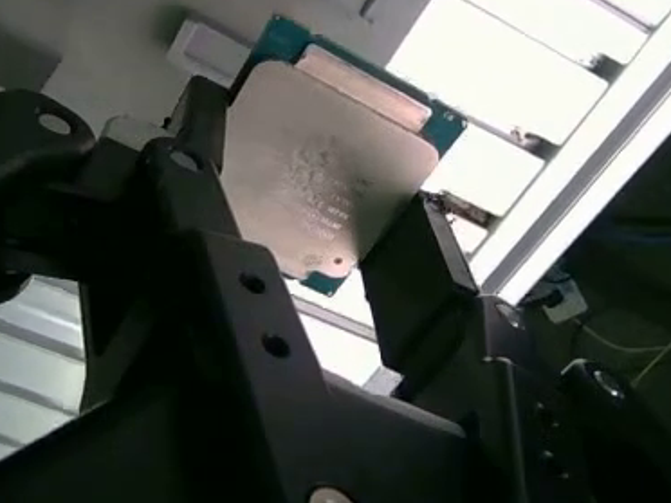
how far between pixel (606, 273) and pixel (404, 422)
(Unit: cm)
I get 138.0 centimeters.

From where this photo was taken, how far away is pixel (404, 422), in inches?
The depth is 3.5 inches.

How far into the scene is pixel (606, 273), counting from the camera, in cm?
Around 138.0 centimeters.

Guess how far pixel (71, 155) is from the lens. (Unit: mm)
97 millimeters or so.

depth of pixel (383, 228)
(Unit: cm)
15.3 centimeters.

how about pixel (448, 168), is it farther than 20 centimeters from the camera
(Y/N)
Y

